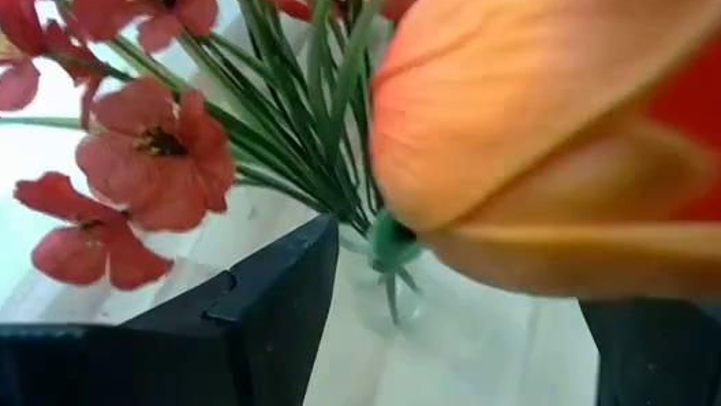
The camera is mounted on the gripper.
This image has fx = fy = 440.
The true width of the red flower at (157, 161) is 38 millimeters.
